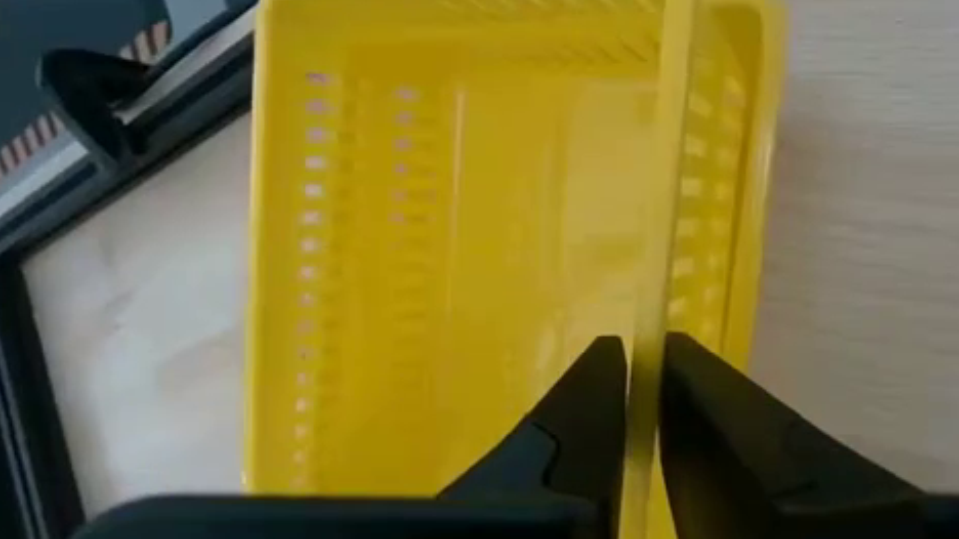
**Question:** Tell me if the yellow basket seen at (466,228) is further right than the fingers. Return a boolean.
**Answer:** false

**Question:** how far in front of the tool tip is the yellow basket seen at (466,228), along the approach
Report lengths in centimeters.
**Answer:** 9.1

